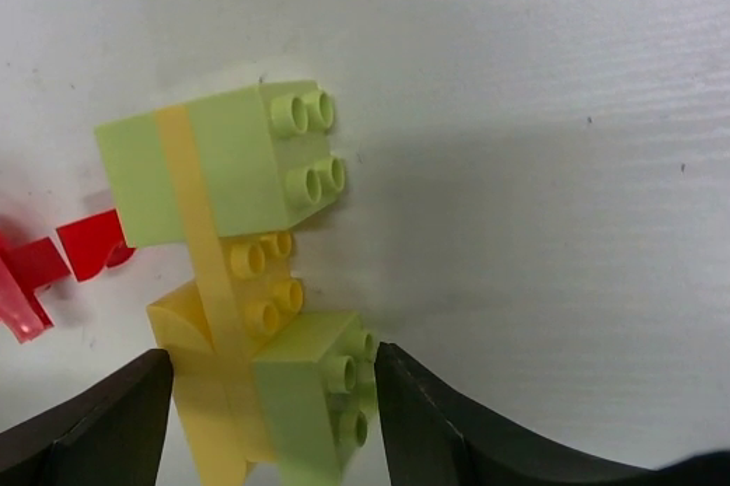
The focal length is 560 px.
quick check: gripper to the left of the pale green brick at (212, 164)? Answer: No
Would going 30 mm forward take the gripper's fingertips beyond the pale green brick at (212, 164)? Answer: Yes
